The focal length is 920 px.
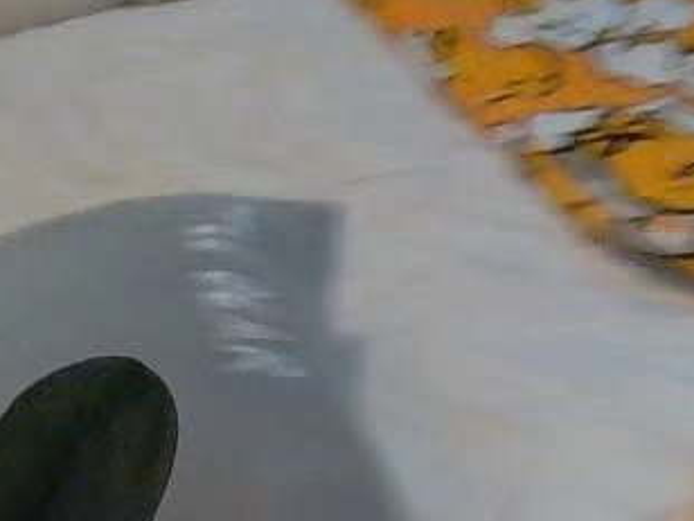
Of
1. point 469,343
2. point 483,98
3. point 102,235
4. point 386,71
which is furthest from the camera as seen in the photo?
point 386,71

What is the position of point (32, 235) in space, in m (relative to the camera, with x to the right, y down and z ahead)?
(-0.119, -0.008, 0.363)

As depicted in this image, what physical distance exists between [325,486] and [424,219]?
1.312ft

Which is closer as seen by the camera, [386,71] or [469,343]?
[469,343]

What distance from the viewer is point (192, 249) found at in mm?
343

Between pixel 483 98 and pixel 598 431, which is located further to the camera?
pixel 483 98

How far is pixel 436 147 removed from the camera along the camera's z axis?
0.71 meters

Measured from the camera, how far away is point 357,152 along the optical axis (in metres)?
0.72

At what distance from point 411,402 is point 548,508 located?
9.7 centimetres

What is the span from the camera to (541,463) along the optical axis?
1.382 ft

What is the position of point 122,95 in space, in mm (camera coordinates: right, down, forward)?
(-199, -144, 860)

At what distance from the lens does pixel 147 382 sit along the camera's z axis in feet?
0.33

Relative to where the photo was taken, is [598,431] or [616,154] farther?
[616,154]

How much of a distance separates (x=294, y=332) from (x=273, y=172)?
1.340 feet

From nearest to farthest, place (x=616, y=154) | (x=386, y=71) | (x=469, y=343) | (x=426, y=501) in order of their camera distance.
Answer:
(x=426, y=501) → (x=469, y=343) → (x=616, y=154) → (x=386, y=71)

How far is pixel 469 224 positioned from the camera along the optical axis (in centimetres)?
61.1

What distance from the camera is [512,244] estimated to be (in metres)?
0.58

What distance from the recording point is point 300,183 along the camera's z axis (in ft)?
2.25

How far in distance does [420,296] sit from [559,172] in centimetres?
15.0

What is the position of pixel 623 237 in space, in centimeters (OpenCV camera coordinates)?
(16.4, -1.2, 55.4)

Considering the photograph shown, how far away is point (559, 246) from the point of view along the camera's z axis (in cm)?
57.7

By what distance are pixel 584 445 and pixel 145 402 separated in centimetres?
36.2

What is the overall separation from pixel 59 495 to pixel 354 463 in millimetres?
184
